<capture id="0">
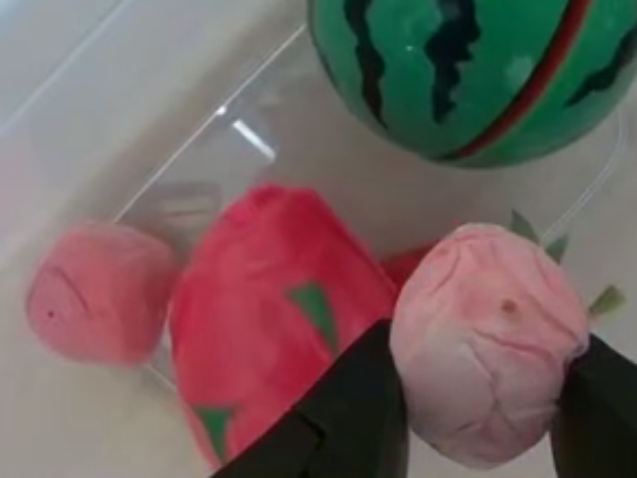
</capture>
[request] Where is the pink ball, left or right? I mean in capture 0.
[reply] right
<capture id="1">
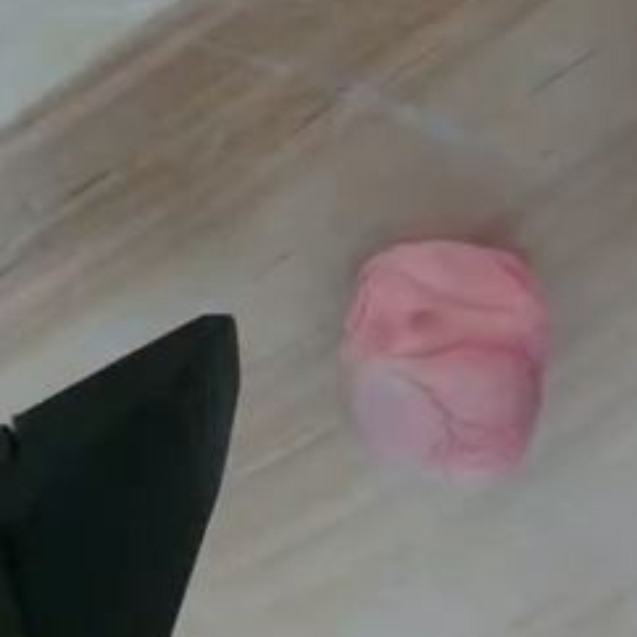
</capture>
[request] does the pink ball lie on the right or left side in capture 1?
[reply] right
